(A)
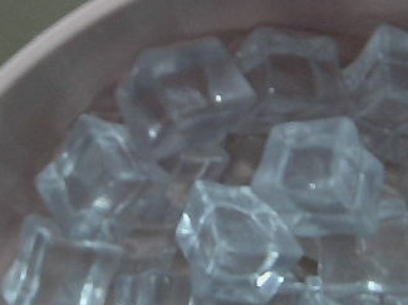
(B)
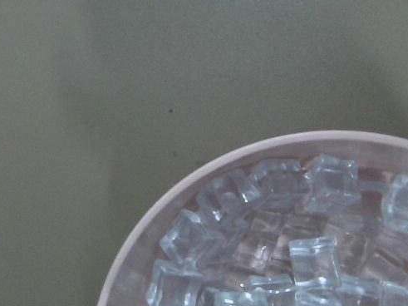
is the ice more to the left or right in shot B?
Right
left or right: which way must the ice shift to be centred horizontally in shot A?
Left
